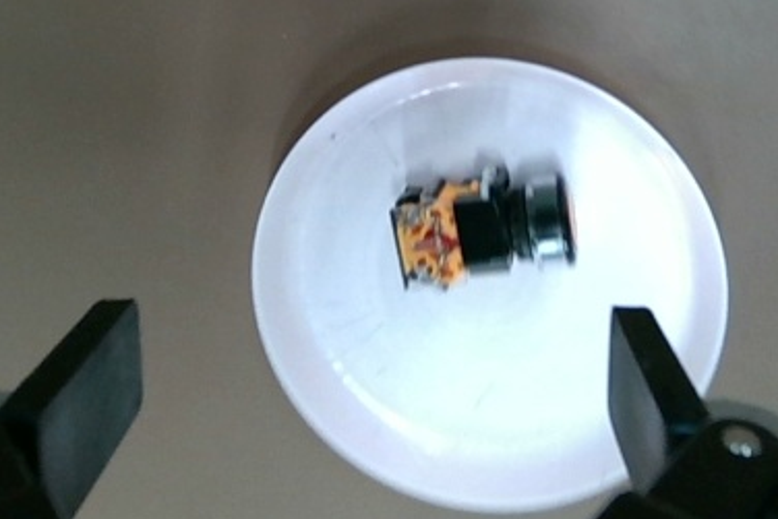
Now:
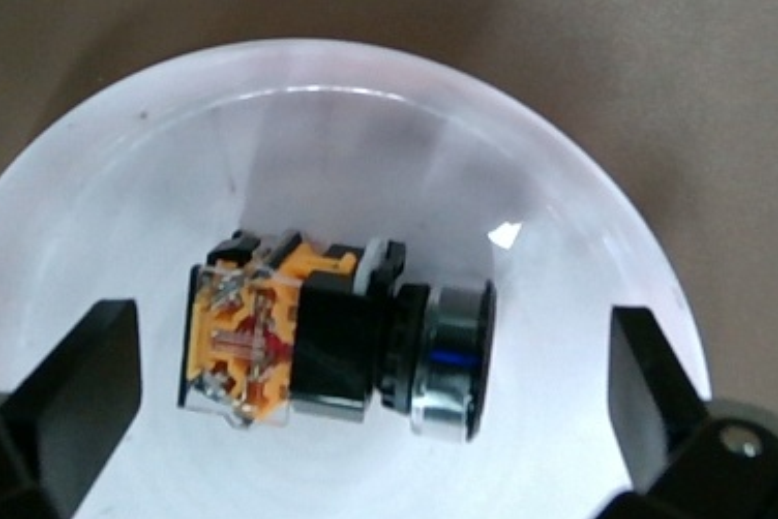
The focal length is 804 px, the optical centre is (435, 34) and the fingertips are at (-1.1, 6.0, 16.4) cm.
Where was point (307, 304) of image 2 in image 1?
[459, 213]
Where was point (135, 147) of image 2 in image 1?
[334, 156]
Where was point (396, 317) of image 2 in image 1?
[510, 208]
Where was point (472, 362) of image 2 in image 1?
[560, 219]
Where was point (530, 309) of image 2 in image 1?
[590, 181]
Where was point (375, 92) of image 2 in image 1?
[463, 83]
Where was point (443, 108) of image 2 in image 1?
[506, 82]
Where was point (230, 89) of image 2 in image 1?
[378, 107]
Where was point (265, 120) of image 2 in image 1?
[404, 118]
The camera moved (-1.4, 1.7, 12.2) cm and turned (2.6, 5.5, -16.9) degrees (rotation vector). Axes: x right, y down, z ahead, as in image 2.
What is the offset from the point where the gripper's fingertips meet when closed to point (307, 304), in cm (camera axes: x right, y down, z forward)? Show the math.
In image 1: (459, 213)
Lens distortion: small
Corrected for the turn = (459, 213) rotated by (-2.6, -5.5, 16.9) degrees = (323, 240)
Shift in y = 240 - 304 = -64 px
Pixels from centre = 240 - 34 = 206 px
Depth = (focal length * move down - pixels from centre * move ahead) / shift = (804 * 1.7 - 206 * 12.2) / (-64) = (1366.8 - 2513.2) / (-64) = -1146.4 / (-64) = 17.9 cm
Right of the camera = (x - centre x) * depth / focal length = (307 - 435) * 17.9 / 804 = -2.8 cm
Down from the camera = (y - centre y) * depth / focal length = (304 - 34) * 17.9 / 804 = 6.0 cm
From the fingertips = (right, down, depth) - fingertips = (-2.8, 6.0, 17.9) - (-1.1, 6.0, 16.4) = (-1.7, 0.0, 1.5) cm
Between the fingers? maybe
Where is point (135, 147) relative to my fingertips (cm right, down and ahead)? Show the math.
In image 1: (334, 156)
Lens distortion: small
Corrected for the turn = (334, 156) rotated by (-2.6, -5.5, 16.9) degrees = (217, 149)
Shift in x = 217 - 135 = 82 px
Pixels from centre = 217 - 435 = -218 px
Depth = (focal length * move right - pixels from centre * move ahead) / shift = (804 * (-1.4) - (-218) * 12.2) / 82 = (-1125.6 - (-2659.6)) / 82 = 1534 / 82 = 18.7 cm
Right of the camera = (x - centre x) * depth / focal length = (135 - 435) * 18.7 / 804 = -7.0 cm
Down from the camera = (y - centre y) * depth / focal length = (147 - 34) * 18.7 / 804 = 2.6 cm
From the fingertips = (right, down, depth) - fingertips = (-7.0, 2.6, 18.7) - (-1.1, 6.0, 16.4) = (-5.9, -3.4, 2.3) cm
Between the fingers? no
